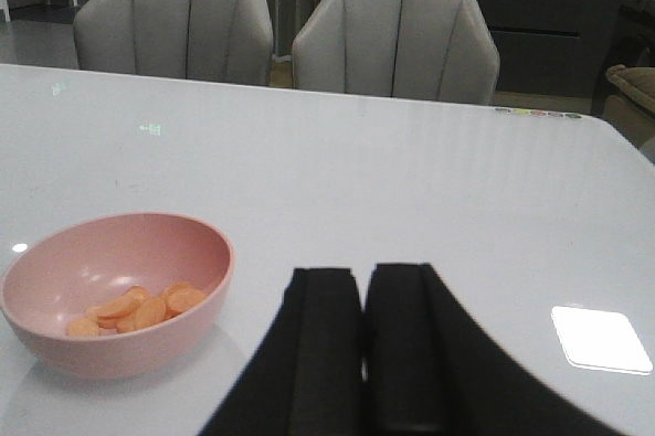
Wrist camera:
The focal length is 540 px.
1. Figure out the distance from the fingertips to the pink bowl at x=84, y=265. In millimeters, please. Answer in JSON.
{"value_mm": 320}
